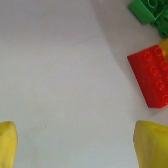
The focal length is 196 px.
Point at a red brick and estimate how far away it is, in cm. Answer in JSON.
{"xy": [154, 75], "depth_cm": 20.4}
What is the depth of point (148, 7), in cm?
22.3
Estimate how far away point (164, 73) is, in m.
0.21
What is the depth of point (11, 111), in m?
0.17
